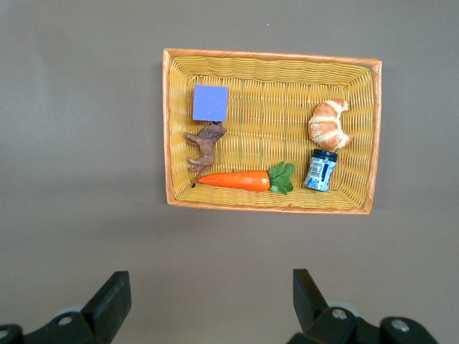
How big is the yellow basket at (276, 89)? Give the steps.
Physical span ≈ 39.2 cm
Opposite edges: (164, 127), (378, 137)
Span in pixels = √((378 - 164)² + (137 - 127)²) = 214 px
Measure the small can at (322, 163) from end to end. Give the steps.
Physical span ≈ 7.9 cm
Opposite edges: (315, 189), (326, 150)
Span in pixels = √((326 - 315)² + (189 - 150)²) = 41 px
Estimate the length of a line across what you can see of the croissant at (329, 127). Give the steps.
Physical span ≈ 9.7 cm
Opposite edges: (325, 100), (333, 150)
Span in pixels = √((333 - 325)² + (150 - 100)²) = 51 px
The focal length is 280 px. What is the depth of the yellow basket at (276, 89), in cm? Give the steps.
Depth = focal length · physical span / span in pixels = 280 · 39.2 / 214 = 51.3 cm
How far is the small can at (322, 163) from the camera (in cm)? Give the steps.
Depth = focal length · physical span / span in pixels = 280 · 7.9 / 41 = 54.0 cm
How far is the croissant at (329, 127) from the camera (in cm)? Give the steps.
Depth = focal length · physical span / span in pixels = 280 · 9.7 / 51 = 53.3 cm
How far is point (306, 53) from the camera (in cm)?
54.9
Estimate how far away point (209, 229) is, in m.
0.59
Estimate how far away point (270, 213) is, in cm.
58.5
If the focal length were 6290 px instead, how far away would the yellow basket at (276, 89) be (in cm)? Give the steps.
Depth = focal length · physical span / span in pixels = 6290 · 39.2 / 214 = 1152.2 cm
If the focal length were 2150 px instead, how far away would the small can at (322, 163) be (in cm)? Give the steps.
Depth = focal length · physical span / span in pixels = 2150 · 7.9 / 41 = 414.3 cm
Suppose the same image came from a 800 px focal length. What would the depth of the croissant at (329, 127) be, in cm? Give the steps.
Depth = focal length · physical span / span in pixels = 800 · 9.7 / 51 = 152.2 cm
